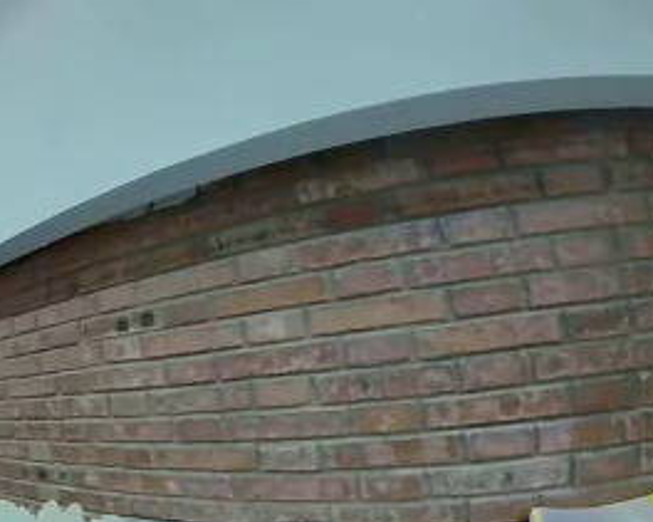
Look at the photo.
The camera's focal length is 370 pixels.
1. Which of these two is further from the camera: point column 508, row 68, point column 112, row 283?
point column 112, row 283
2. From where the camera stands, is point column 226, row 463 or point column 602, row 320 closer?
point column 602, row 320
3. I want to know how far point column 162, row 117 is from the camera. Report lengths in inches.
24.8 inches
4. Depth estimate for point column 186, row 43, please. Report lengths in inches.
25.6 inches
